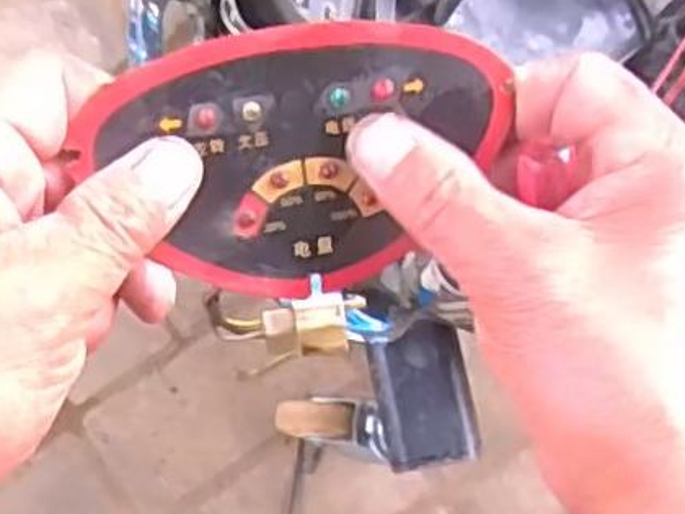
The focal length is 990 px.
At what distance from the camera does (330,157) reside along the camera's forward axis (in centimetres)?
29.1

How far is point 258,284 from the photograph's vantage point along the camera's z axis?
0.293 m

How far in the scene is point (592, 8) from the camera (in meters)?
0.599

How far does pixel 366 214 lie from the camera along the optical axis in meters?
0.295

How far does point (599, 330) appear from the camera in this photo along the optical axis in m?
0.252

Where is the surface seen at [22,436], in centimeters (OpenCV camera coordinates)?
(-7.9, 4.4, 23.4)

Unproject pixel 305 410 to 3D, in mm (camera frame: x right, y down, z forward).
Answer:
(-28, 110, 700)

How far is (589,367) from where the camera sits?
25.1 cm

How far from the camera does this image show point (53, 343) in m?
0.235

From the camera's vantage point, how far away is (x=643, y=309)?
10.03 inches

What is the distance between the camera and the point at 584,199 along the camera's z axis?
273 millimetres

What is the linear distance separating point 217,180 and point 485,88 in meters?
0.083

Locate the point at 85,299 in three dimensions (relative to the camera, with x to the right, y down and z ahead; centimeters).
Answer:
(-6.5, 1.1, 24.4)
